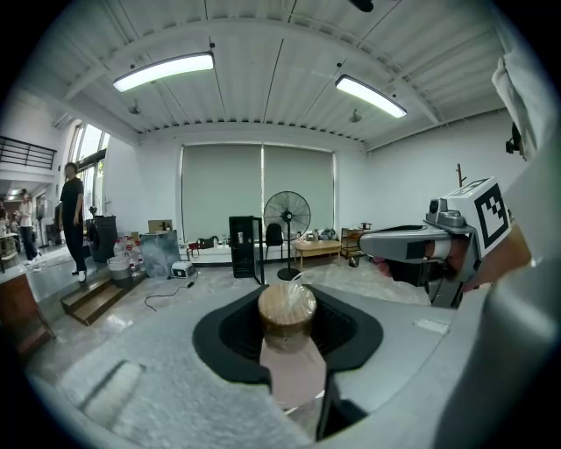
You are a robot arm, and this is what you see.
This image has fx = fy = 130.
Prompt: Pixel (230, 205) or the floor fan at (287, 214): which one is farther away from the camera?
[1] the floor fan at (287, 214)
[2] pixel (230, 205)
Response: 2

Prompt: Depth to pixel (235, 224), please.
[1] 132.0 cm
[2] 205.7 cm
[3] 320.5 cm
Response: 2

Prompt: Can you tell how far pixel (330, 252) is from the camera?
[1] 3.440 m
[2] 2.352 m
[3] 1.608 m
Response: 2

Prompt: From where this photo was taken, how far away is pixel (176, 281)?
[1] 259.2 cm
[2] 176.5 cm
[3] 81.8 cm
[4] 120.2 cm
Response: 2

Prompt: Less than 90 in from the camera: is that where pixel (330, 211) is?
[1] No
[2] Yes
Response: 1

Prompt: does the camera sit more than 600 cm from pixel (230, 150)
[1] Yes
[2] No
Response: 2

